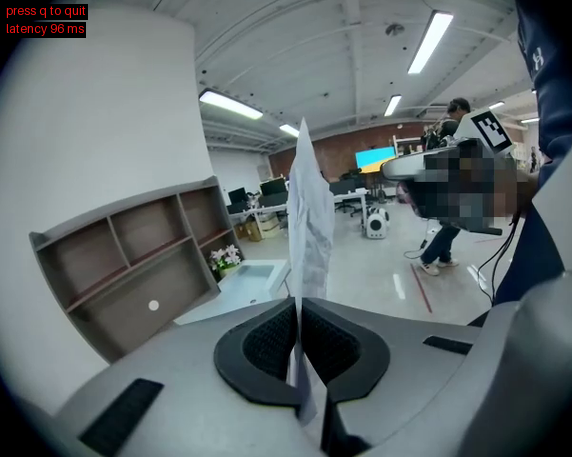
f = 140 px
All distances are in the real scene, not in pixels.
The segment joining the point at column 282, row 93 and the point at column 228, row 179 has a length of 2.897 meters.
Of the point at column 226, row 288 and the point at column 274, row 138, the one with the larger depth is the point at column 274, row 138.
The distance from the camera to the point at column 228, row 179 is 4.272 meters.
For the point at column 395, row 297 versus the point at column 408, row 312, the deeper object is the point at column 395, row 297.
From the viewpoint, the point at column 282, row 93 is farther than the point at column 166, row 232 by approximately 1.547 meters.
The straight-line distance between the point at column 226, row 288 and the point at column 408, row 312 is 1.410 meters.
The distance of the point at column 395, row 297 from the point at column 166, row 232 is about 1.807 meters.
